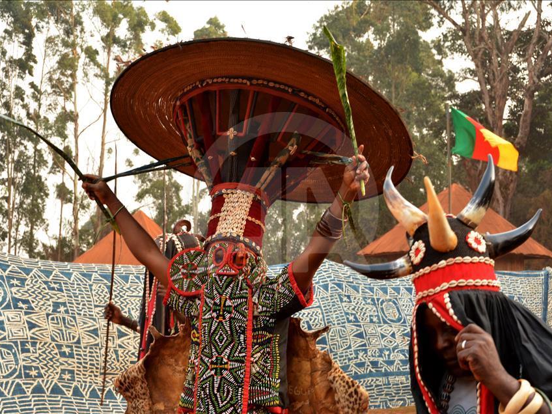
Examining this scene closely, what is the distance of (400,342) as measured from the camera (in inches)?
386

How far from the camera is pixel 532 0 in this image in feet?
85.6

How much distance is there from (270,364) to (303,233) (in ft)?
14.3

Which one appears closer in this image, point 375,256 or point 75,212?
point 375,256

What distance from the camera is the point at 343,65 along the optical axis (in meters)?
2.80

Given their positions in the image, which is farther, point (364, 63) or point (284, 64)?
point (364, 63)

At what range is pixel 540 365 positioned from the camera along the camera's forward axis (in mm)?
2170

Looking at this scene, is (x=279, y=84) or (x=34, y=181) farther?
(x=34, y=181)

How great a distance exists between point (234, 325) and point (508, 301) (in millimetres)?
1434

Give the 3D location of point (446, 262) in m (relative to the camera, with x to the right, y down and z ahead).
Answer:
(0.64, 0.21, 2.46)

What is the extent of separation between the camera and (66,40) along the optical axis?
93.5ft

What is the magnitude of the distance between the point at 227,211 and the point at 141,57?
0.93 meters

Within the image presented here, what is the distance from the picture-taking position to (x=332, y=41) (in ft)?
8.75

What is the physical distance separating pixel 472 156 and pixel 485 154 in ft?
2.00

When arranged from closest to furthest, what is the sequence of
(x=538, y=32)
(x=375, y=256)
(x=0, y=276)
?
1. (x=0, y=276)
2. (x=375, y=256)
3. (x=538, y=32)

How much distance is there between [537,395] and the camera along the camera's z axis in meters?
2.06

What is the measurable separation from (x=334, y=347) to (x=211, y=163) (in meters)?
6.07

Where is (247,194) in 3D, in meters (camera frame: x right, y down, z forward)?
(-0.15, -0.06, 3.57)

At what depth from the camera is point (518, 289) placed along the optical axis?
10.8 m

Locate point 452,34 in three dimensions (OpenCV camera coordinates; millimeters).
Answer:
(7813, -7668, 29242)

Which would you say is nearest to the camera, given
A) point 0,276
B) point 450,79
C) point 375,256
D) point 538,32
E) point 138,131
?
point 138,131

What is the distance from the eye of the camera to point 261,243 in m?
3.66

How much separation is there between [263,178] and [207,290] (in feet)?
2.26
